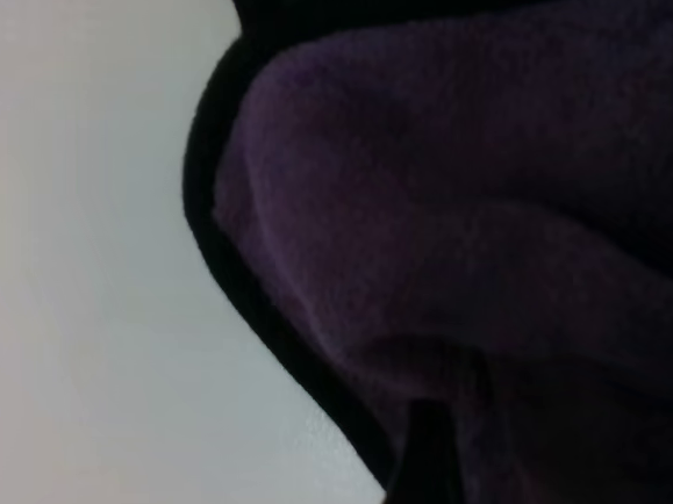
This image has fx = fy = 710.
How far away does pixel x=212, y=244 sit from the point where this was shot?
About 5.9 in from the camera.
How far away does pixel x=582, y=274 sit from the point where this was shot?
About 4.9 in from the camera.
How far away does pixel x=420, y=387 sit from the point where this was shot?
About 5.4 in from the camera.
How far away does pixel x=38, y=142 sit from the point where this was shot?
About 6.4 in from the camera.
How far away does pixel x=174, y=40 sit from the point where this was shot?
About 6.1 in from the camera.
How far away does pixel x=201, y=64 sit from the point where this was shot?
About 6.1 in from the camera.
